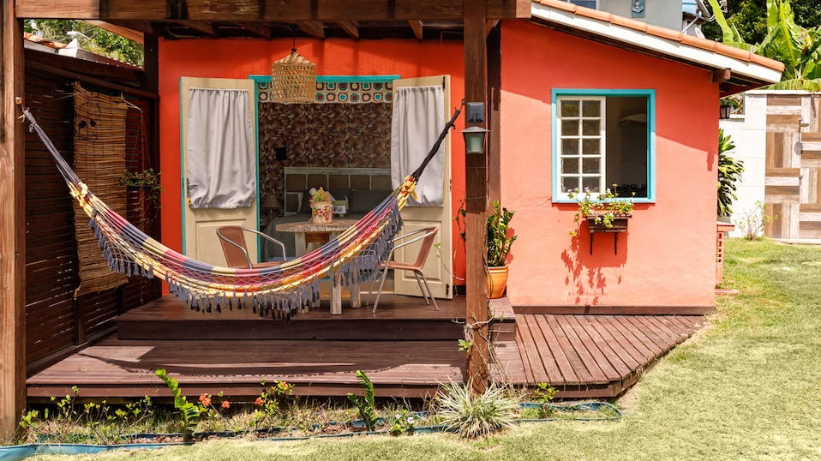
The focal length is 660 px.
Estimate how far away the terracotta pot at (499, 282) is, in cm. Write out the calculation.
Opposite edges: (497, 266), (498, 298)
Real size ≈ 29.6 cm
Apparent size = sqrt((498 - 497)^2 + (298 - 266)^2) = 32 px
Depth = focal length * real size / apparent size = 660 * 29.6 / 32 = 610.5 cm
